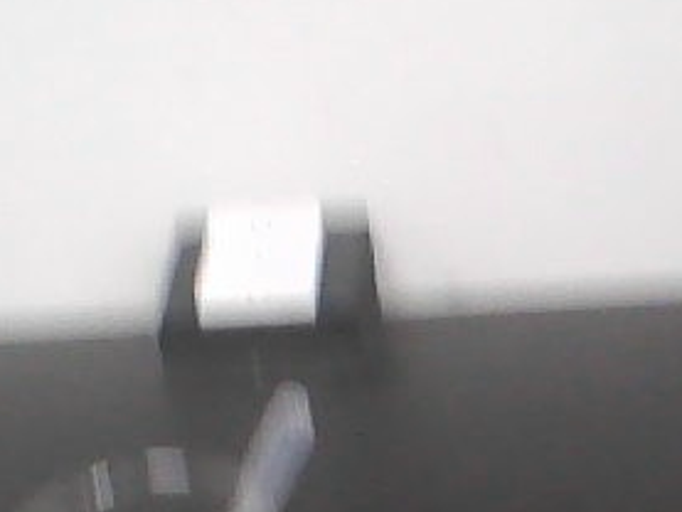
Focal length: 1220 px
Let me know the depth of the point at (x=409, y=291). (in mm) 920 mm or so.
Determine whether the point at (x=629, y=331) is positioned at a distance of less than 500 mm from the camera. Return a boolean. false
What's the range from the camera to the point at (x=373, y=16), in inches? 34.2 in, roughly.
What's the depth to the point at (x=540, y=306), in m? About 0.891 m from the camera.
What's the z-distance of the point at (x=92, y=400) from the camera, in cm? It's 79.4 cm away.
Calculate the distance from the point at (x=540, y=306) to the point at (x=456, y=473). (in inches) Around 11.6 in.
